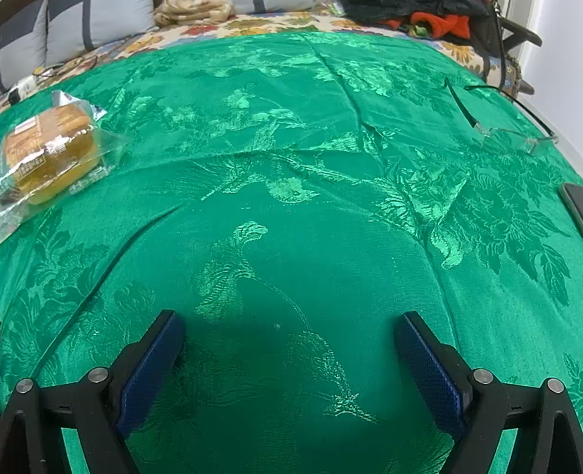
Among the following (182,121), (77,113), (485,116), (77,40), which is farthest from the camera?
(77,40)

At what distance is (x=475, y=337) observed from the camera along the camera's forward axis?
109mm

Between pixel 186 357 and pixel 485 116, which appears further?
pixel 485 116

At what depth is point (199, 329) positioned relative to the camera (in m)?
0.114

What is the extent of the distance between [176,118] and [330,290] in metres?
0.193

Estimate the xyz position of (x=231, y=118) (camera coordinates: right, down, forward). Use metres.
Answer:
(-0.047, -0.094, 0.212)

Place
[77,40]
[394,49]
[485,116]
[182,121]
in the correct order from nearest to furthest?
[182,121], [485,116], [394,49], [77,40]

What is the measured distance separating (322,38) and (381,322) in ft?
1.406

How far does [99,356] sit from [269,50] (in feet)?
1.240

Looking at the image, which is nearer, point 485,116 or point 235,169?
point 235,169

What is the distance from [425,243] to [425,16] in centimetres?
94.8

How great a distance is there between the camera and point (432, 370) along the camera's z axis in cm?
7.7

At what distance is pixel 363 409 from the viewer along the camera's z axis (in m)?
0.094

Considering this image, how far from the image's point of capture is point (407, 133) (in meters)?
0.202

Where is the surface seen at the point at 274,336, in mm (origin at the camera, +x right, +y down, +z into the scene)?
(-7, 40, 113)

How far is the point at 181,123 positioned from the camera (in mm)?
212

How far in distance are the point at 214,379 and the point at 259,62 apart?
0.322 m

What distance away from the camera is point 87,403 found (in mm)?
53

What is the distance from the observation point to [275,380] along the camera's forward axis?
0.102 m

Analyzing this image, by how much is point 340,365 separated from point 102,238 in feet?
0.466

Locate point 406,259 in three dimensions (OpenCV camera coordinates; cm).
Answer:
(5.7, 1.1, 13.5)

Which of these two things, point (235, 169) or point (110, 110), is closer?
point (235, 169)

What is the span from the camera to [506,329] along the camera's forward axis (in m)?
0.109
